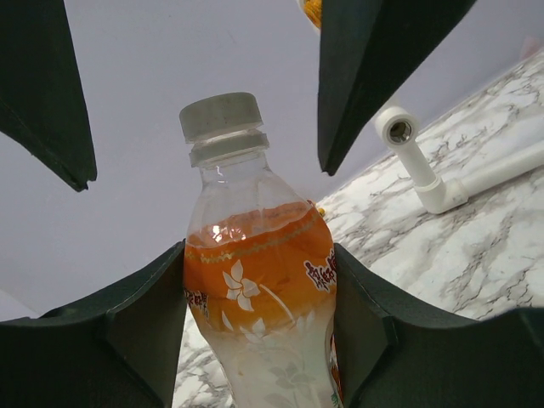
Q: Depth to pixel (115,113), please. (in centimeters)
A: around 56.5cm
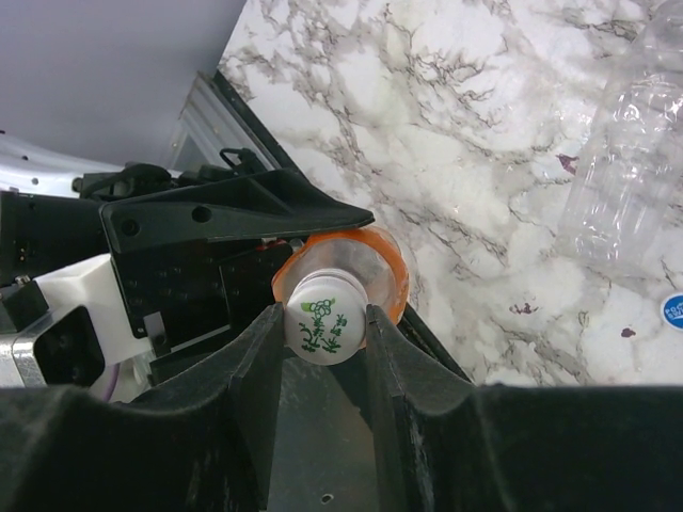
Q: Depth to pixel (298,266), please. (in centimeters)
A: around 18.8cm
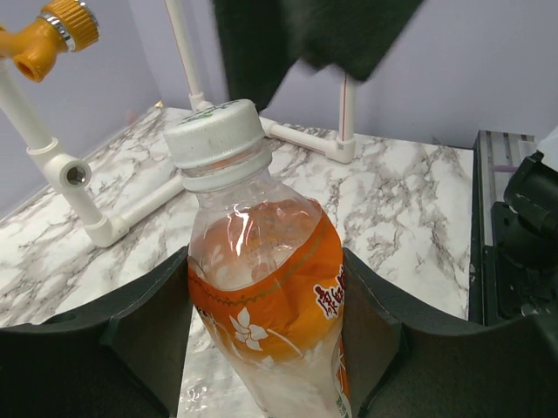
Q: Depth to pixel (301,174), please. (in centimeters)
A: around 60.4cm
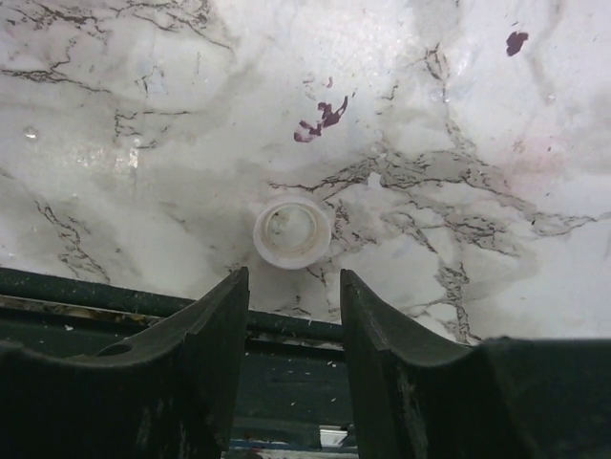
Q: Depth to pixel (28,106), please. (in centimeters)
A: around 13.3cm
